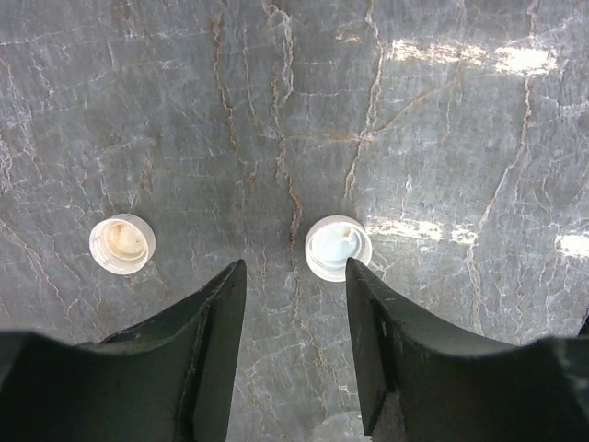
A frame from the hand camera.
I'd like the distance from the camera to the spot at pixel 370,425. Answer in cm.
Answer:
10.1 cm
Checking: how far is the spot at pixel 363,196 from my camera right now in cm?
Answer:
17.9 cm
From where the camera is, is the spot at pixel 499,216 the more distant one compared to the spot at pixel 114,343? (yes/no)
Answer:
Yes
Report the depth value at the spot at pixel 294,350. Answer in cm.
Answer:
21.2 cm
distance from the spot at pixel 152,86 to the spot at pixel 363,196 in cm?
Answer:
11.3 cm
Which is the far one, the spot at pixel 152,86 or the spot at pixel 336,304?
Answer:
The spot at pixel 336,304
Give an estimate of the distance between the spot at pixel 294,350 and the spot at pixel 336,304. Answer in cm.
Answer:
4.0 cm
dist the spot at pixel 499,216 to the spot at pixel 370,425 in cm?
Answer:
12.7 cm
